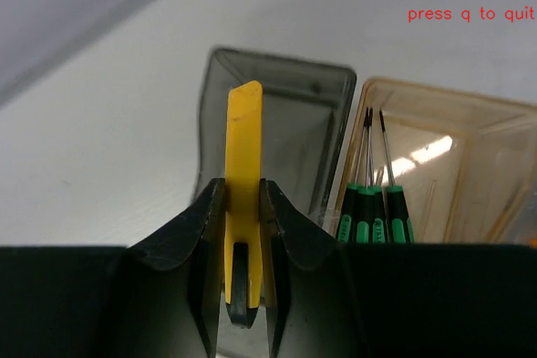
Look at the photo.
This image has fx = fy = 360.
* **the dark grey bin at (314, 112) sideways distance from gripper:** 4.9 cm to the right
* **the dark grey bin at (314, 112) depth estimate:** 24.9 cm
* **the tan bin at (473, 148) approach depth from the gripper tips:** 5.8 cm
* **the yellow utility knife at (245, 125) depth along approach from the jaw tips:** 0.6 cm
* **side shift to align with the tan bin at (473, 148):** 14.3 cm to the right
